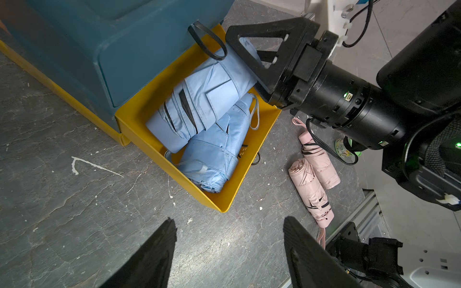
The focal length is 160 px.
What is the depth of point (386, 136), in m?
0.16
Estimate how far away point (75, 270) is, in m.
0.21
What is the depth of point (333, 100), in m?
0.16
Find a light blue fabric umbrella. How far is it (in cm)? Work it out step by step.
Position in the image: (210, 90)
Edges: (183, 80), (217, 120)
Size in pixels = sqrt((217 - 183)^2 + (120 - 80)^2) = 52 px
Actual size ≈ 5.6 cm
Depth = focal length * actual size / size in pixels = 160 * 5.6 / 52 = 17.2 cm
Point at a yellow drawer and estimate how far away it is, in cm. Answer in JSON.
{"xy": [135, 134], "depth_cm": 15.7}
